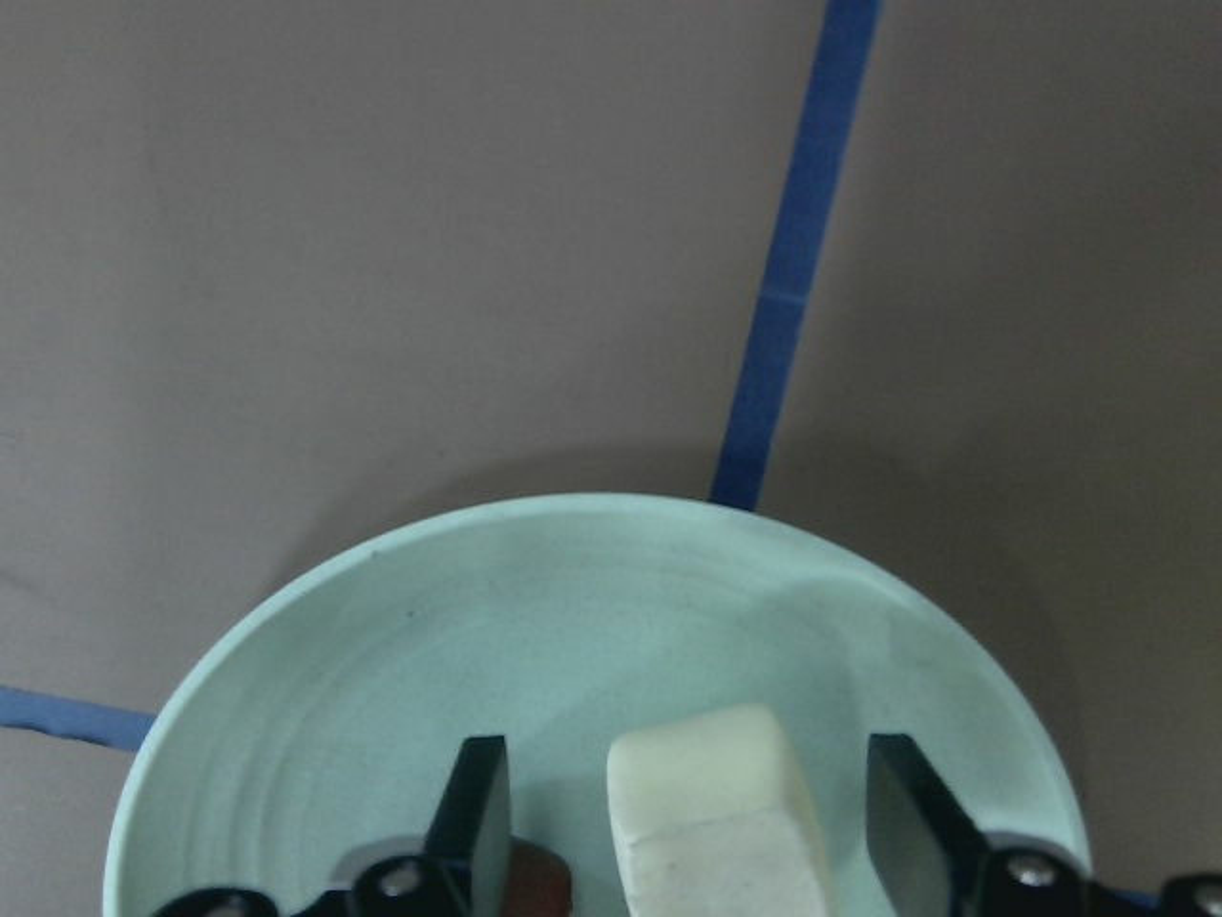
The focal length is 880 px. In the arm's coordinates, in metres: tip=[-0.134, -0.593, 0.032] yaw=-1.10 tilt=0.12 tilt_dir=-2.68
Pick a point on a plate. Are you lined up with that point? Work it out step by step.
Plate: pixel (566, 621)
Going straight down, the gripper lands at: (684, 778)
Gap right in the image ≈ -0.022 m
Gap up in the image ≈ 0.018 m
Image right, in the arm's axes = (cos(yaw), sin(yaw)) = (cos(-1.10), sin(-1.10)) = (0.454, -0.891)
Image up, in the arm's axes = (-sin(yaw), cos(yaw)) = (0.891, 0.454)
Move = gap right × image right + gap up × image up = -0.022 × (0.454, -0.891) + 0.018 × (0.891, 0.454) = (0.006, 0.028) m
New position = tip + move = (-0.134, -0.593) + (0.006, 0.028) = (-0.128, -0.565) m
Distance to move = √(0.006² + 0.028²) = 0.029 m
Lined up (within 0.02 m)? 0.029 ≥ 0.02, so no
